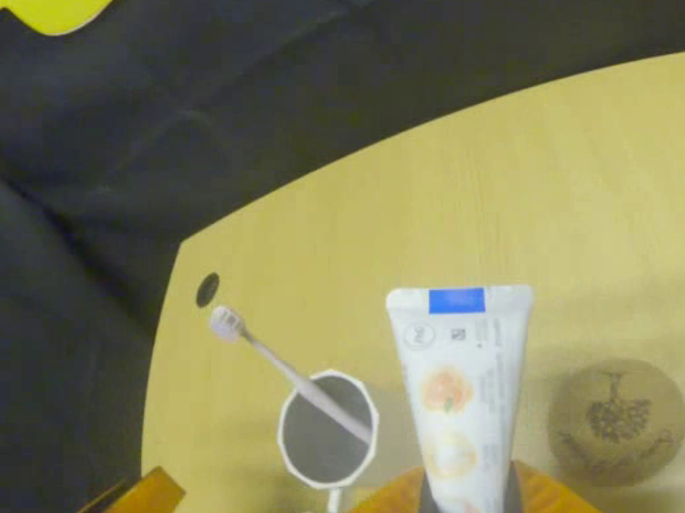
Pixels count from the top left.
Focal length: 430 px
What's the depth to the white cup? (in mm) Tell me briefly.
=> About 227mm from the camera.
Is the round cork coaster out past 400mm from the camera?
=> No.
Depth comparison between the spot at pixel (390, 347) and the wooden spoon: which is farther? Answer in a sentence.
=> I'd need a view that shows the wooden spoon, and this one doesn't.
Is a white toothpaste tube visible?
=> Yes.
